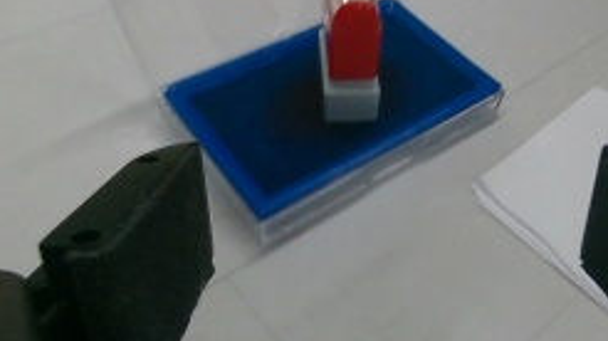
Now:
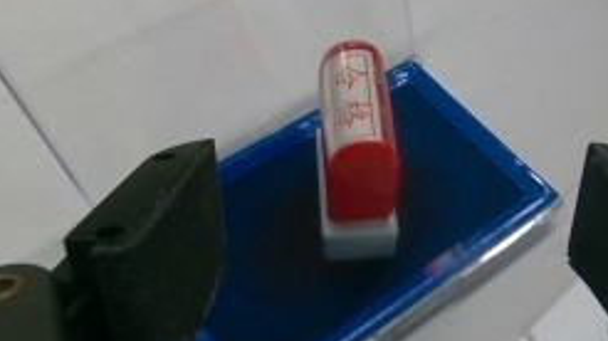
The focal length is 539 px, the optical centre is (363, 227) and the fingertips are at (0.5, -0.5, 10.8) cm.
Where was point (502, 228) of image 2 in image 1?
[459, 105]
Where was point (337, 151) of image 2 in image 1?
[336, 13]
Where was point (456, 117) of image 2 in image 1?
[425, 36]
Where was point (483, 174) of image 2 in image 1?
[444, 72]
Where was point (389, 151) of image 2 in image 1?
[375, 16]
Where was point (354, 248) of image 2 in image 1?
[347, 109]
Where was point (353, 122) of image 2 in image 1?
out of view
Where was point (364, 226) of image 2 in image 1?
[355, 85]
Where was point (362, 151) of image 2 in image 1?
[355, 12]
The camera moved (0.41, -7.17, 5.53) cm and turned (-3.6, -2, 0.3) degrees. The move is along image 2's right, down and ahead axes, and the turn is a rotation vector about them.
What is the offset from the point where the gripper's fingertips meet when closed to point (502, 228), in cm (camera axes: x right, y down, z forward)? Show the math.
In image 1: (459, 105)
Lens distortion: small
Without the rotation = (459, 105) rotated by (3.6, 2, -0.3) degrees = (480, 67)
Disparity in y = 67 − 228 = -161 px
Pixels from centre = 67 − 227 = -160 px
Depth = (focal length × move down − pixels from centre × move ahead) ÷ disparity = (539 × (-7.17) − (-160) × 5.53) ÷ (-161) = (-3864.63 − (-884.8)) ÷ (-161) = -2979.83 ÷ (-161) = 18.5 cm
Right of the camera = (x − centre x) × depth ÷ focal length = (502 − 363) × 18.5 ÷ 539 = 4.8 cm
Down from the camera = (y − centre y) × depth ÷ focal length = (228 − 227) × 18.5 ÷ 539 = 0.0 cm
From the fingertips = (right, down, depth) − fingertips = (4.8, 0.0, 18.5) − (0.5, -0.5, 10.8) = (4.3, 0.5, 7.7) cm
If I closed now, would that point be between the fingertips? no
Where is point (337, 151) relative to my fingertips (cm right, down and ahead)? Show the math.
In image 1: (336, 13)
Lens distortion: small
Without the rotation = (336, 13) rotated by (3.6, 2, -0.3) degrees = (353, -27)
Disparity in y = -27 − 151 = -178 px
Pixels from centre = -27 − 227 = -254 px
Depth = (focal length × move down − pixels from centre × move ahead) ÷ disparity = (539 × (-7.17) − (-254) × 5.53) ÷ (-178) = (-3864.63 − (-1404.62)) ÷ (-178) = -2460.01 ÷ (-178) = 13.8 cm
Right of the camera = (x − centre x) × depth ÷ focal length = (337 − 363) × 13.8 ÷ 539 = -0.7 cm
Down from the camera = (y − centre y) × depth ÷ focal length = (151 − 227) × 13.8 ÷ 539 = -1.9 cm
From the fingertips = (right, down, depth) − fingertips = (-0.7, -1.9, 13.8) − (0.5, -0.5, 10.8) = (-1.2, -1.4, 3.0) cm
If I closed now, would that point be between the fingertips? no
